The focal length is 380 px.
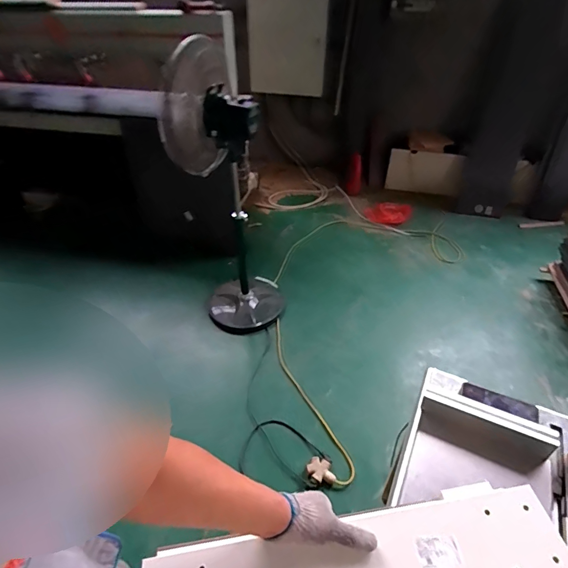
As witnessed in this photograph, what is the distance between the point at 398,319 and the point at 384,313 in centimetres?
8.0

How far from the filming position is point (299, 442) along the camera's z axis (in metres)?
1.56

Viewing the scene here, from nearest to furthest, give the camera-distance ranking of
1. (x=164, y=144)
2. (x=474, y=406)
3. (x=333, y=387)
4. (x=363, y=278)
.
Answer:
1. (x=474, y=406)
2. (x=164, y=144)
3. (x=333, y=387)
4. (x=363, y=278)

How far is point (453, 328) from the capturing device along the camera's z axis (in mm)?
2070

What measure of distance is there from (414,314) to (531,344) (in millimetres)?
605

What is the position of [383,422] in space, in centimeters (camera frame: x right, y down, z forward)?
(41.6, 58.2, 158.9)

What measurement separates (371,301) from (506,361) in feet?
2.39

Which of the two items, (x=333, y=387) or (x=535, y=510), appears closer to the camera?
(x=535, y=510)

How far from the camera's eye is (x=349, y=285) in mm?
2303

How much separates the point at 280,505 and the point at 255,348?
4.736 feet

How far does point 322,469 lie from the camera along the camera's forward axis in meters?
1.48

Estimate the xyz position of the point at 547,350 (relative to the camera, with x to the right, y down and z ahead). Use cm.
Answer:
(136.4, 34.5, 197.7)

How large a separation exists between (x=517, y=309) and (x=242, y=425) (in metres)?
1.72

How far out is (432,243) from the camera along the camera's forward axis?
8.809 feet

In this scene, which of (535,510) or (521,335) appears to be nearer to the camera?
(535,510)

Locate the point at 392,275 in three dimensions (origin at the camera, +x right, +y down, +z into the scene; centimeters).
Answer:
(69.5, -5.0, 243.5)

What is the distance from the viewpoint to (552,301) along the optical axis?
228.5 cm

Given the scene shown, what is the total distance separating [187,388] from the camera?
187.4cm

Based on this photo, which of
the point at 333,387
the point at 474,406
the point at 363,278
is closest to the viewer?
the point at 474,406

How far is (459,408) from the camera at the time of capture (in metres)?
0.82

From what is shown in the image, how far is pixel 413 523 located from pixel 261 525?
9.04 inches

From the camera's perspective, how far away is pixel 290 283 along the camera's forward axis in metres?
2.26

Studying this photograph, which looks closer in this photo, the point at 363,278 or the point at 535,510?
the point at 535,510
